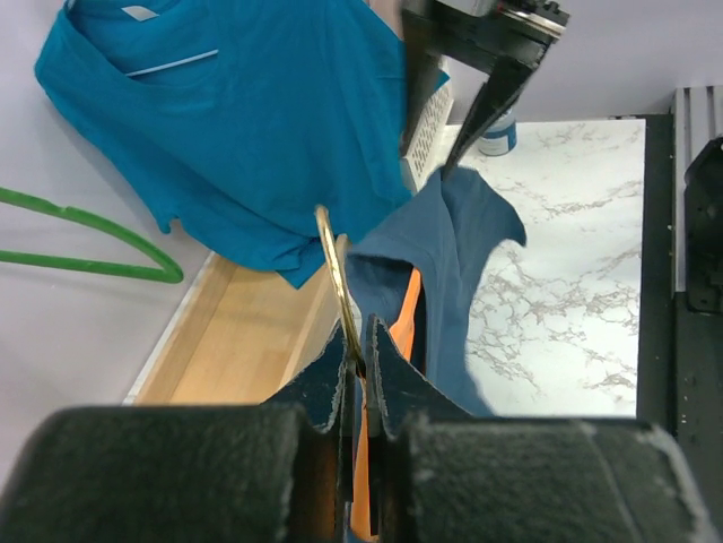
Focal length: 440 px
Say the depth of pixel [623, 377]. Give it in metres.
Answer:
0.498
How far is pixel [60, 131] to pixel [40, 241]? Give it in metres.
Answer:
0.149
i need the depth for pixel [566, 233]
Give it in metres.
Answer:
0.623
Estimate depth: pixel [40, 241]. Give it in metres.
Answer:
0.578
In this photo, does pixel [60, 131] lie less than 0.26 metres from the point the shot was taken from? Yes or no?
Answer:
No
